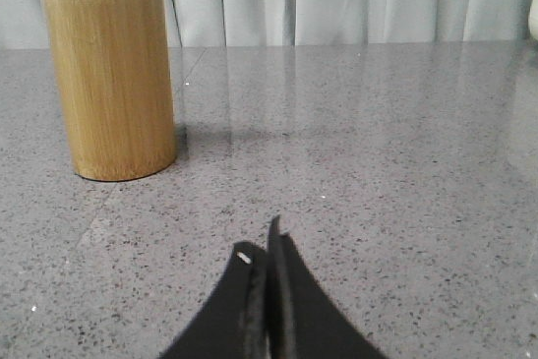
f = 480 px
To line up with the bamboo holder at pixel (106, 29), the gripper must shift left.
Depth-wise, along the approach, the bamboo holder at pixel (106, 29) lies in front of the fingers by 22 cm.
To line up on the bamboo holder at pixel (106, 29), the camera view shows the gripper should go up.
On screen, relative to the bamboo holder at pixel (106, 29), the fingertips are lower.
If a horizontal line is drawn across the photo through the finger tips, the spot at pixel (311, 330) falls below it.
